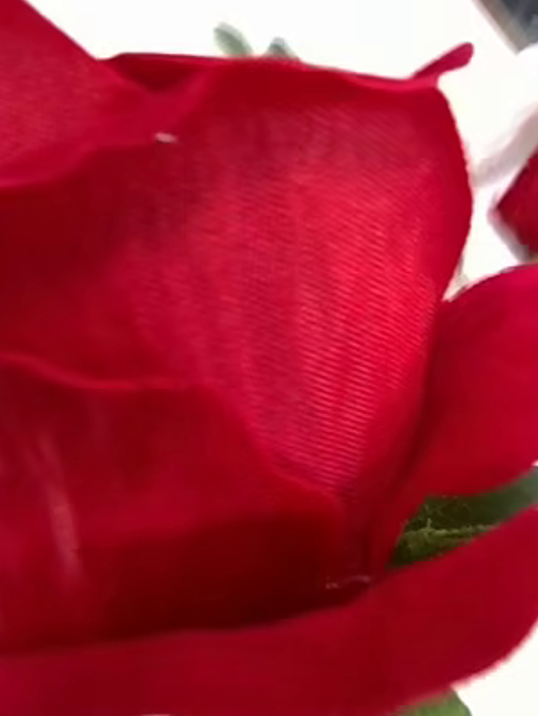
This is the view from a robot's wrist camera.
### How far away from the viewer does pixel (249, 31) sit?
0.567 meters

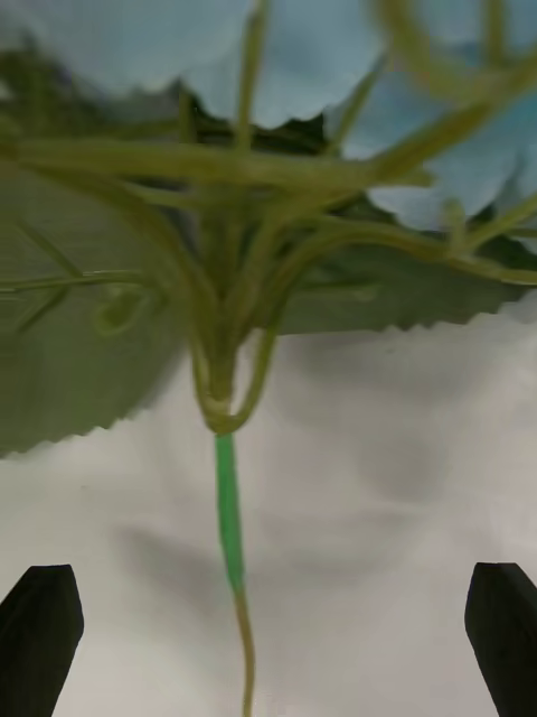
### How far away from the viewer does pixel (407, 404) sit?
0.102 meters

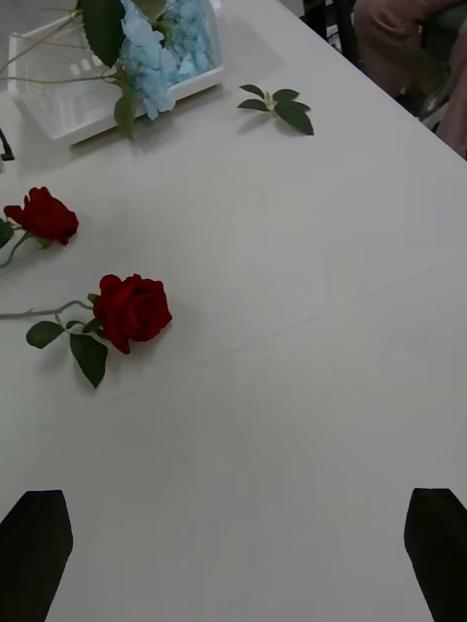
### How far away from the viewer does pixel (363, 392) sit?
0.358 meters

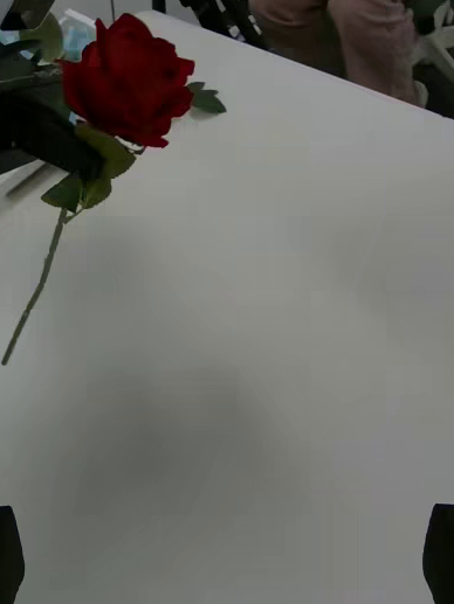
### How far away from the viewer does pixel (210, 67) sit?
0.808 meters

